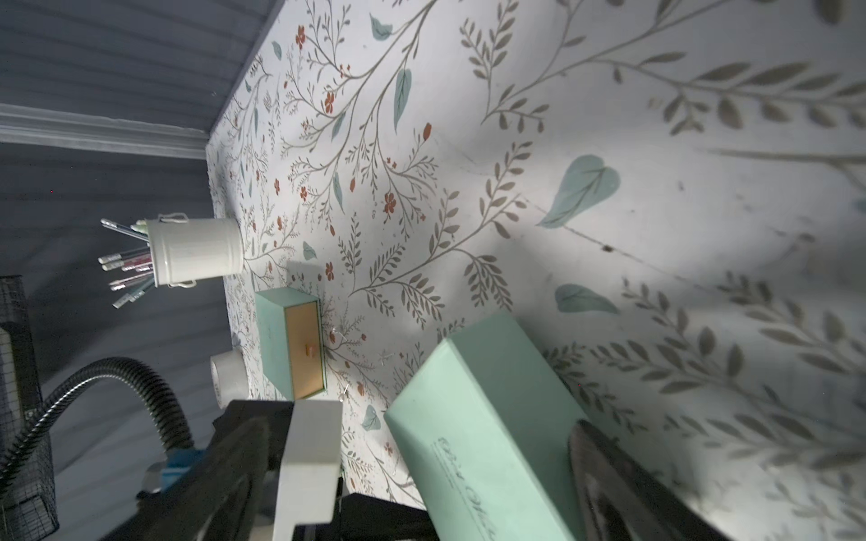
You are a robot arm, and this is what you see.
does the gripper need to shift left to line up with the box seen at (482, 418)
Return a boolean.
false
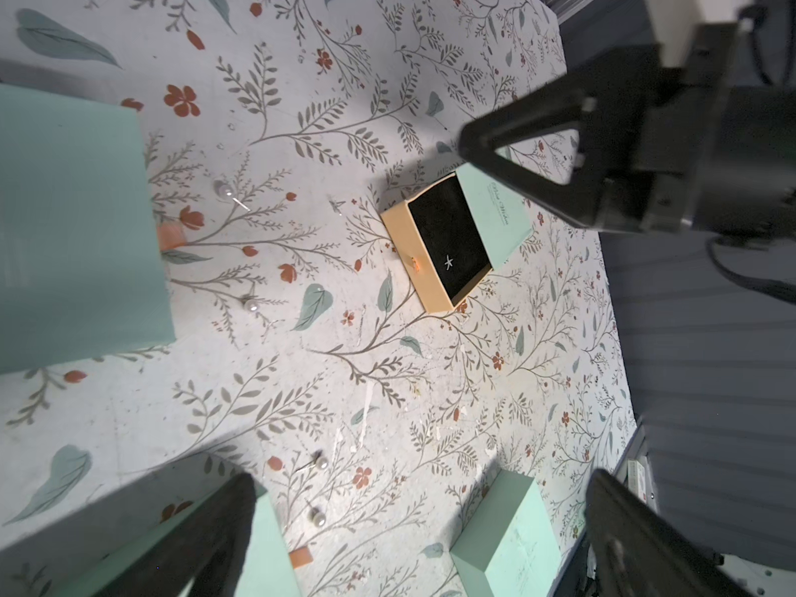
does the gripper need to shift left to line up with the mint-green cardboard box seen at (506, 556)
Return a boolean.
false
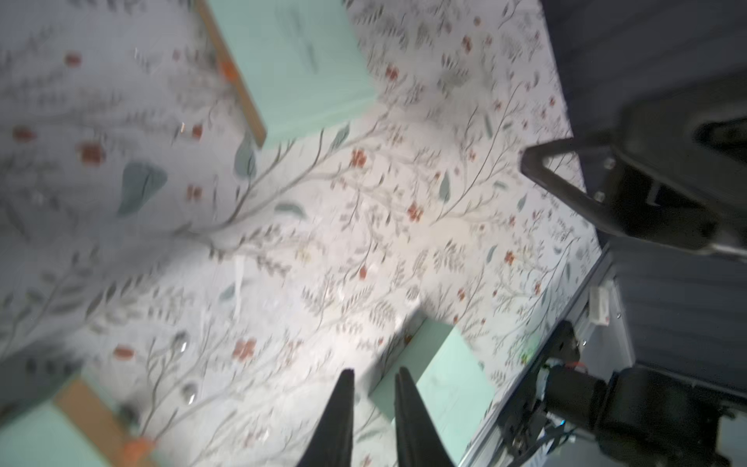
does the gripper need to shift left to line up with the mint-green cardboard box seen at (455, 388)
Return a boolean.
false
